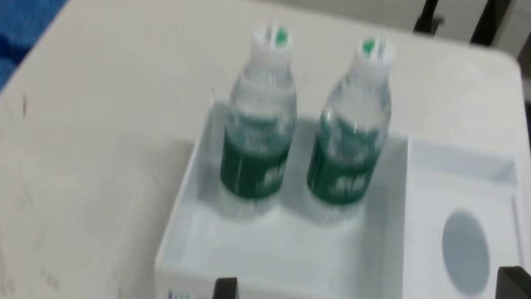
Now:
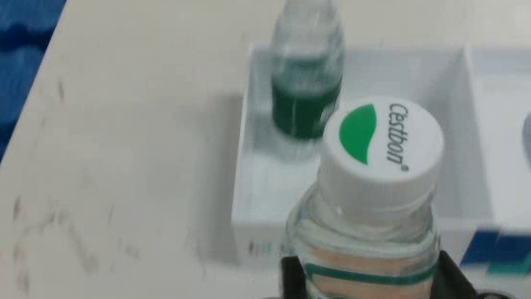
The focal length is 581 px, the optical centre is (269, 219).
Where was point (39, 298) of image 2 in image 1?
out of view
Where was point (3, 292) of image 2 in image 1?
out of view
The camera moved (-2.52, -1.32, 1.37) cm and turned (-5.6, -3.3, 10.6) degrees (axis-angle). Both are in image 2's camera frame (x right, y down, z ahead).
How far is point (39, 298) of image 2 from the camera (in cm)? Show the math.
Same point in image 1: out of view, so can't triangulate
Depth by eye ≈ 50.9 cm
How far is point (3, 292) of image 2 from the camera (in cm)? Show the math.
Same point in image 1: out of view, so can't triangulate
Depth by eye ≈ 51.5 cm
